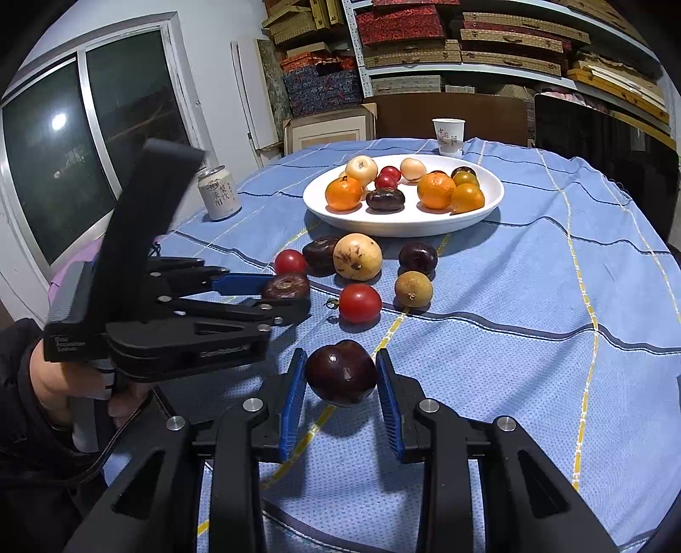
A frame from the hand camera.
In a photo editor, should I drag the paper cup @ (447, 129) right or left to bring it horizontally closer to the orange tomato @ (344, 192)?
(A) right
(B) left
(B) left
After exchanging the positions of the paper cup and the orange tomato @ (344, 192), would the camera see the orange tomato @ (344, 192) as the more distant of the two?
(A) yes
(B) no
(A) yes
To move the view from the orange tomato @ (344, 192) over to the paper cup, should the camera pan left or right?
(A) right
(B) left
(A) right
